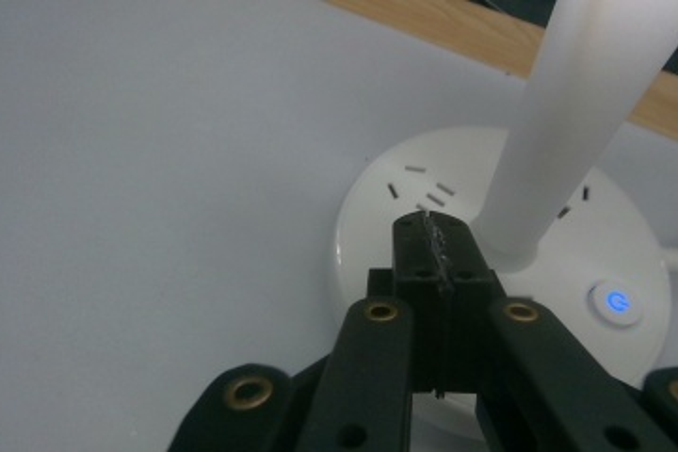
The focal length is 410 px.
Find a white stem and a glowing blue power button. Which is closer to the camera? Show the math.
White stem: at (590, 104), depth ≈ 7.9 cm
Glowing blue power button: at (613, 302), depth ≈ 12.9 cm
Comparison: 7.9 < 12.9
Closer: white stem
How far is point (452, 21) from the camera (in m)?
0.30
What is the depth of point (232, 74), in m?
0.23
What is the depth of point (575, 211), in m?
0.15
